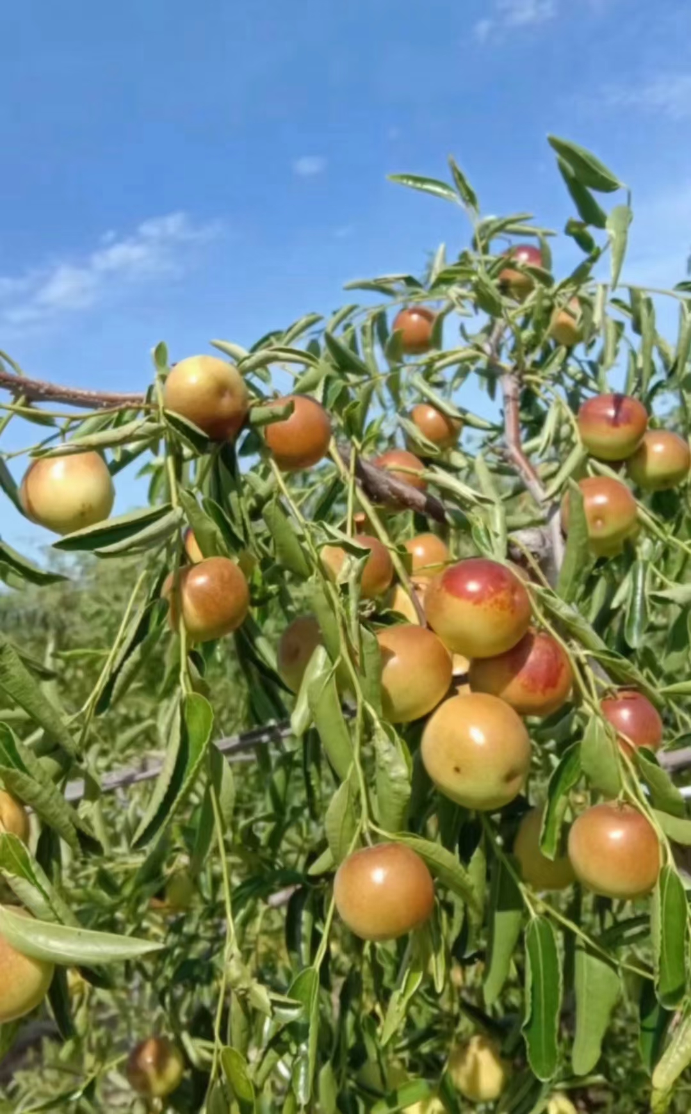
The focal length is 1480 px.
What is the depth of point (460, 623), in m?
0.435
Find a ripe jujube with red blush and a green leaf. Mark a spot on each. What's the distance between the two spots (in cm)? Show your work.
Ripe jujube with red blush: at (476, 751), depth ≈ 42.6 cm
Green leaf: at (542, 997), depth ≈ 44.6 cm
Gap across the image ≈ 8.0 cm
Depth gap = 44.6 - 42.6 = 2.0 cm
Total distance = √(gap across the image² + depth gap²) = √(8.0² + 2.0²) = 8.2 cm
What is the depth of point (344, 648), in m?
0.404
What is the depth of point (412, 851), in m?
0.404
